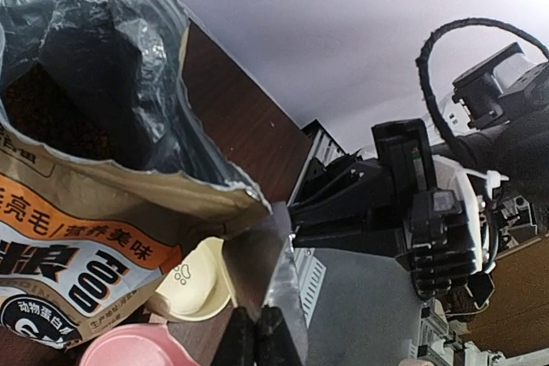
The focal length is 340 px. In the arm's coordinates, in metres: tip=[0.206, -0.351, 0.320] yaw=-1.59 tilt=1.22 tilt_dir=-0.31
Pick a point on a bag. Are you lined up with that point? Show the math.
Bag: at (44, 198)
Where the gripper would land if lowered vertically: (82, 343)
Error right in the picture ≈ -0.069 m
Error up in the picture ≈ 0.040 m
Picture right, in the arm's axes = (cos(yaw), sin(yaw)) = (cos(-1.59), sin(-1.59)) = (-0.019, -1.000)
Picture up, in the arm's axes = (-sin(yaw), cos(yaw)) = (1.000, -0.019)
Move = error right × picture right + error up × picture up = -0.069 × (-0.019, -1.000) + 0.040 × (1.000, -0.019) = (0.041, 0.068) m
New position = tip + move = (0.206, -0.351) + (0.041, 0.068) = (0.247, -0.283) m
Distance to move = √(0.041² + 0.068²) = 0.079 m
Lined up (within 0.02 m)? 0.079 ≥ 0.02, so no
